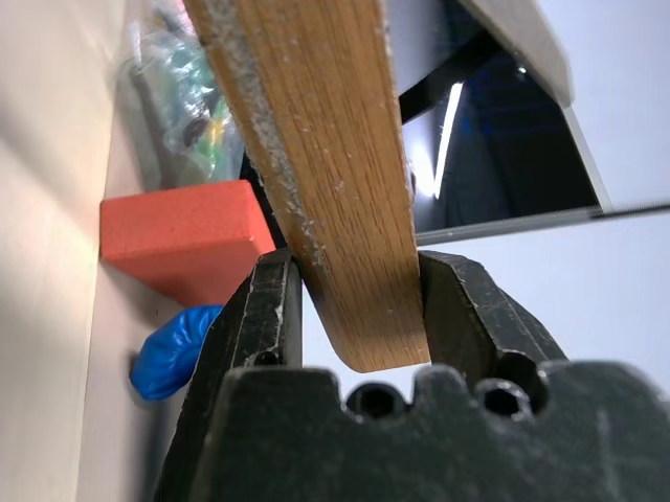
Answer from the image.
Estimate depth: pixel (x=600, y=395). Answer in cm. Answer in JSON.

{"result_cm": 6.1}

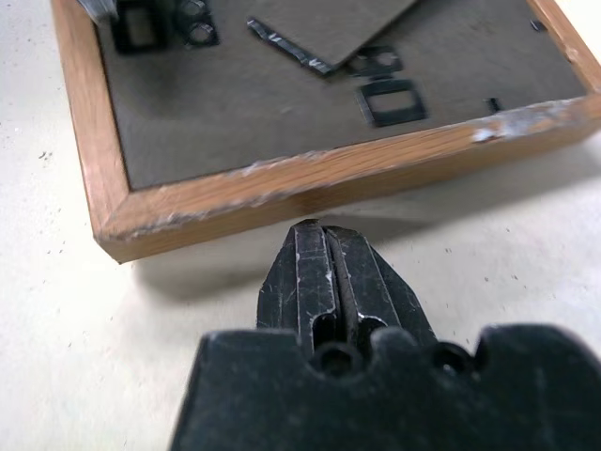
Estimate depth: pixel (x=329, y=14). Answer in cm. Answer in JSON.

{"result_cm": 11.9}

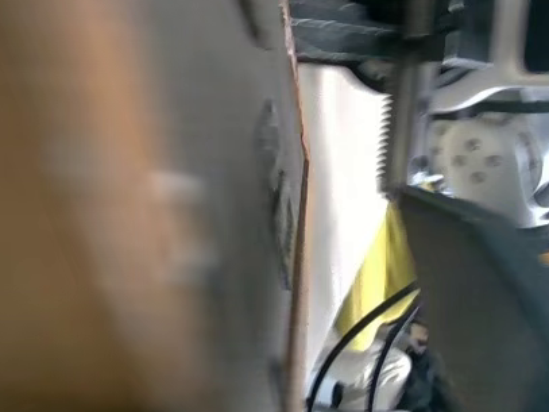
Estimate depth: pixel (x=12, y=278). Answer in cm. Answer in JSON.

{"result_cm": 5.9}

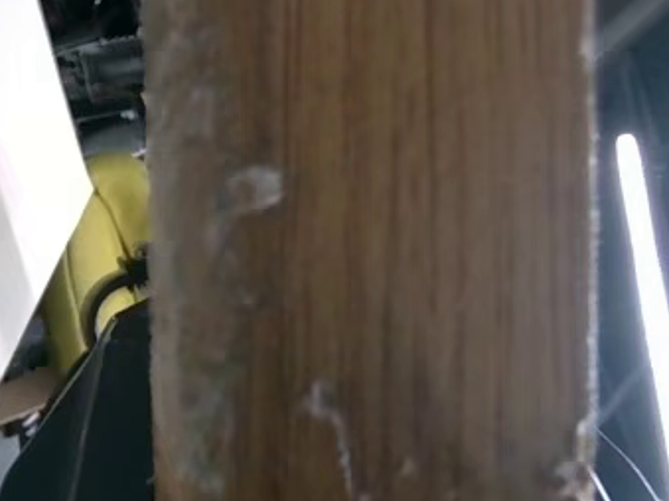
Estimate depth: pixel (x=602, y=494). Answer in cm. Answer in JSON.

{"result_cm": 7.2}

